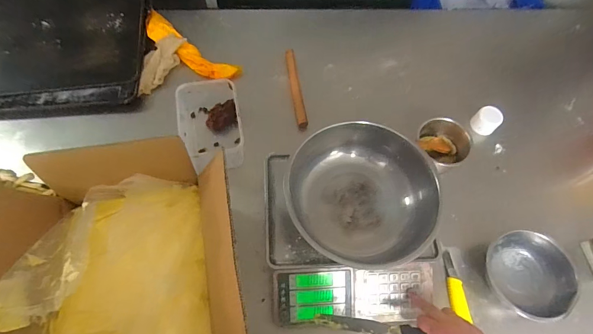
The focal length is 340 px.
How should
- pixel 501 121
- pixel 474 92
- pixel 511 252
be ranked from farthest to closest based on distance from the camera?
pixel 474 92 > pixel 501 121 > pixel 511 252

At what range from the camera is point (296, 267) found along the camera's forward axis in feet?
2.14

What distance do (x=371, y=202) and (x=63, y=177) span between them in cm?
58.2

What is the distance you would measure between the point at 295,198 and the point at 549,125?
30.44 inches

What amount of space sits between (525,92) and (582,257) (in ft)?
1.53

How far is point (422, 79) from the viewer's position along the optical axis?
3.425 feet

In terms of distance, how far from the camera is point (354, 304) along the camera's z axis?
0.68 metres

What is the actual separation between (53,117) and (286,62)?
2.148 ft

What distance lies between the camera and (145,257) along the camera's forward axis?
0.60m

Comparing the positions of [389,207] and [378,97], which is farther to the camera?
[378,97]

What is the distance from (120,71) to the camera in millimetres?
936

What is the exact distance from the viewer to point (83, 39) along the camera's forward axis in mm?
1001

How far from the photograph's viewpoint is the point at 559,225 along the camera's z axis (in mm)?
827

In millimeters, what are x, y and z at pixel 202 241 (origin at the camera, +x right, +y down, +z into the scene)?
(-171, 136, 619)

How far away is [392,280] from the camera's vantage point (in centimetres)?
69.0

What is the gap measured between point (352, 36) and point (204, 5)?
1.62 meters

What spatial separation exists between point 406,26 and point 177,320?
958 mm

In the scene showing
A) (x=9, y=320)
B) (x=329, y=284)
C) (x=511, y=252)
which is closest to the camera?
(x=9, y=320)

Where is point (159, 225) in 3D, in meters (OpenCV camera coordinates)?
(-0.225, 0.097, 0.558)

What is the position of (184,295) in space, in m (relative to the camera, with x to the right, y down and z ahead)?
(-0.183, 0.209, 0.554)

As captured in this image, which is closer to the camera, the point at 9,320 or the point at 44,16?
the point at 9,320

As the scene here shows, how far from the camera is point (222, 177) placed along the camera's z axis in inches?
21.69

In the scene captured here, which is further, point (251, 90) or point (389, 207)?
point (251, 90)
